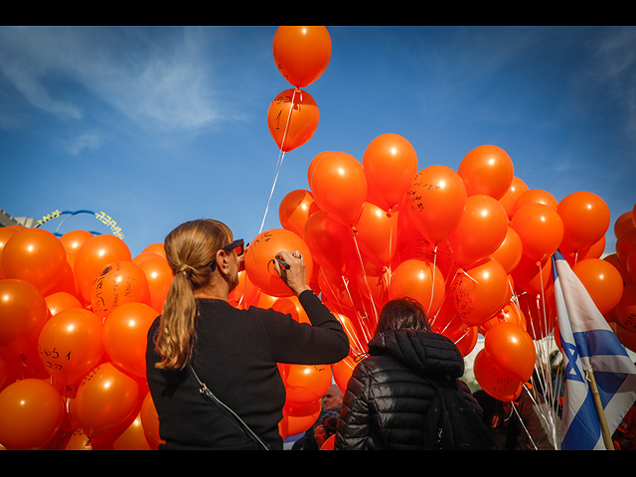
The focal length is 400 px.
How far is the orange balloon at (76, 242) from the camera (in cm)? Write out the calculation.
Edges: (65, 250), (86, 230)
Actual size ~ 26.9 cm
Size in the image = sqrt((86 - 65)**2 + (250 - 230)**2) = 29 px
Distance = focal length * actual size / size in the image = 400 * 26.9 / 29 = 371.0 cm
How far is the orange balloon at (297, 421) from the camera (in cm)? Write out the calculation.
Edges: (282, 410), (320, 410)
Actual size ~ 28.6 cm
Size in the image = 320 - 282 = 38 px
Distance = focal length * actual size / size in the image = 400 * 28.6 / 38 = 301.1 cm
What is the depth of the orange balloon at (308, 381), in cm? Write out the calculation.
Edges: (284, 381), (332, 381)
Actual size ~ 34.3 cm
Size in the image = 332 - 284 = 48 px
Distance = focal length * actual size / size in the image = 400 * 34.3 / 48 = 285.8 cm
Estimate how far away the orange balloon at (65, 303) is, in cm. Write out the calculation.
Edges: (47, 309), (78, 299)
Actual size ~ 24.7 cm
Size in the image = sqrt((78 - 47)**2 + (309 - 299)**2) = 33 px
Distance = focal length * actual size / size in the image = 400 * 24.7 / 33 = 299.4 cm
